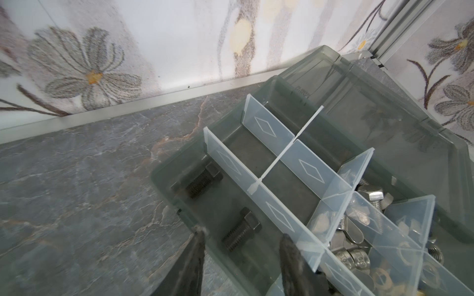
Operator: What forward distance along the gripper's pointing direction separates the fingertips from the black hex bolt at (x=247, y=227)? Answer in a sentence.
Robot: For the fingertips to be even with the black hex bolt at (x=247, y=227), the arm must advance 0.055 m.
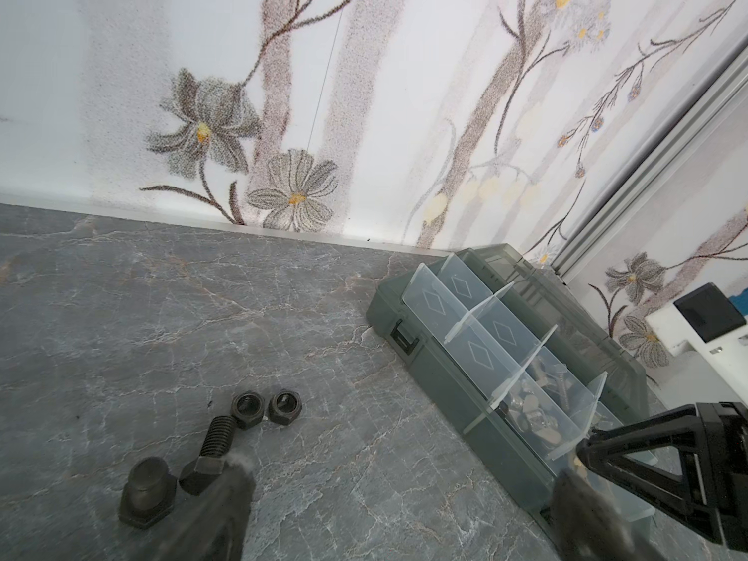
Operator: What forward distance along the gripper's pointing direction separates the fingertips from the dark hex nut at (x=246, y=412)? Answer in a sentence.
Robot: For the fingertips to be even with the dark hex nut at (x=246, y=412), the arm must advance 0.113 m.
